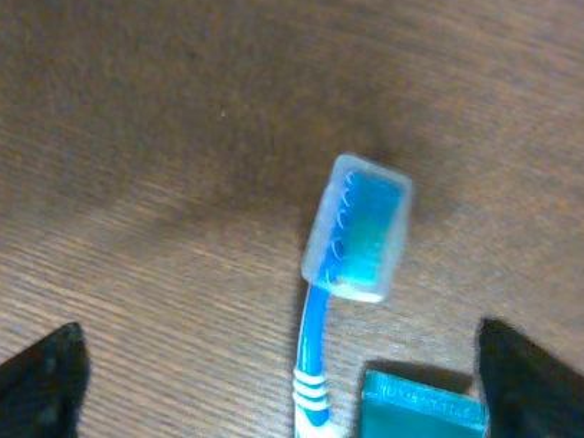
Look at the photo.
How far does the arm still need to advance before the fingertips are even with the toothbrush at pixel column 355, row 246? 3.4 cm in the pointing direction.
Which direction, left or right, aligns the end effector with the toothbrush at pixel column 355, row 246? right
